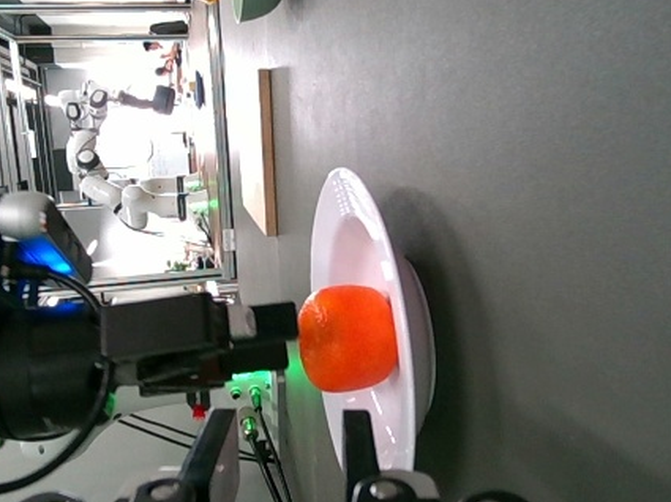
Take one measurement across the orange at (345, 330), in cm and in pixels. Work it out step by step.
True size ≈ 6.3 cm
Edge pixels: (338, 286), (356, 390)
Apparent size = √((356 − 338)² + (390 − 286)²) = 106 px
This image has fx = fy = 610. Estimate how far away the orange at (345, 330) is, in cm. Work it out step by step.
Distance from the camera = focal length × true size ÷ apparent size = 610 × 6.3 ÷ 106 = 36.3 cm
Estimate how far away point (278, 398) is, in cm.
95.5
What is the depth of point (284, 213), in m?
0.810
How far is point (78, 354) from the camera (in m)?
0.349
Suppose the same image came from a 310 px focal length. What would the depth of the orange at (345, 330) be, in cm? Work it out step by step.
Distance from the camera = focal length × true size ÷ apparent size = 310 × 6.3 ÷ 106 = 18.4 cm
